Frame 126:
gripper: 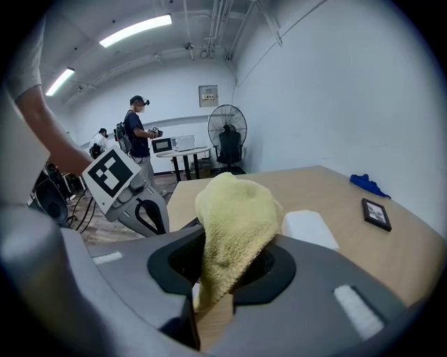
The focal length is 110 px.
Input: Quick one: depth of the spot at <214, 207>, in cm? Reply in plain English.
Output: The estimated depth of the spot at <214, 207> from the camera is 7.8 cm.
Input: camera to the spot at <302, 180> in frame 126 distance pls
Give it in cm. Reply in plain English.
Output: From the lens, the spot at <302, 180> in frame 126 is about 44.7 cm away.
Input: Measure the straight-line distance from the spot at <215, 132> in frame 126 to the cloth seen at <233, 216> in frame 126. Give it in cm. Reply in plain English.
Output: The spot at <215, 132> in frame 126 and the cloth seen at <233, 216> in frame 126 sit about 193.8 cm from each other.
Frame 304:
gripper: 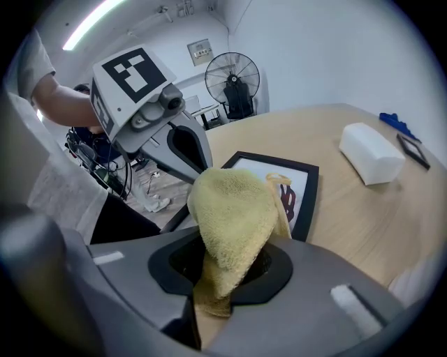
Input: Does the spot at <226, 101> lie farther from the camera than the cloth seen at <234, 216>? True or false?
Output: True.
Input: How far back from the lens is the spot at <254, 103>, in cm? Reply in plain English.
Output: The depth of the spot at <254, 103> is 190.2 cm.
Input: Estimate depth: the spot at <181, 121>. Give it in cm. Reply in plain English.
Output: Along the camera's viewing axis, the spot at <181, 121> is 13.2 cm out.
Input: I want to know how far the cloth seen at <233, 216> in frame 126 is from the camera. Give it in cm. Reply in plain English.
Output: From the lens, the cloth seen at <233, 216> in frame 126 is about 7.5 cm away.
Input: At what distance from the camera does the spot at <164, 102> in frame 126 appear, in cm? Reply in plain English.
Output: The camera sees the spot at <164, 102> in frame 126 at a depth of 207.5 cm.
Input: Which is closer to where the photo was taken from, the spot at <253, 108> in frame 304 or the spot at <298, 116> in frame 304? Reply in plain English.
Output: For the spot at <253, 108> in frame 304 versus the spot at <298, 116> in frame 304, closer to the camera is the spot at <298, 116> in frame 304.
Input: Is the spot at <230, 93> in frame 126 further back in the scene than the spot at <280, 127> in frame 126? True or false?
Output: True.
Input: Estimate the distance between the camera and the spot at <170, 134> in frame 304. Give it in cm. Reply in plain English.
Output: The camera is separated from the spot at <170, 134> in frame 304 by 12.0 cm.
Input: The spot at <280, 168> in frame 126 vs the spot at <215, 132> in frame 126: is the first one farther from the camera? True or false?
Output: False.
